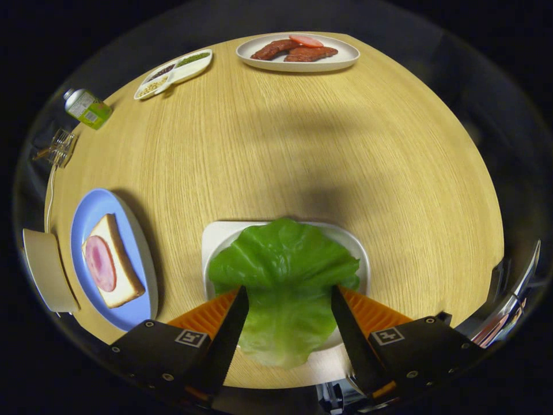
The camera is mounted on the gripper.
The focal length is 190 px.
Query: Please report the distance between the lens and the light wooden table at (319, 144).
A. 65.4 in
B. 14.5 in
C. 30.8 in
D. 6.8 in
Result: D
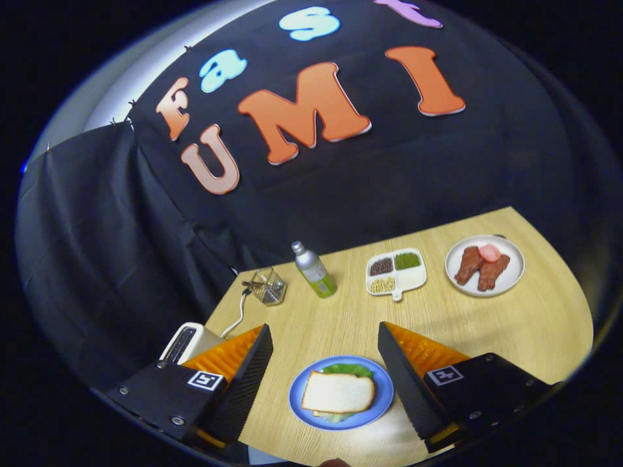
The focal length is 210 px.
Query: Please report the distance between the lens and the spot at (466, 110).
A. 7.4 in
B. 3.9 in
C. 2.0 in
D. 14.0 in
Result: D
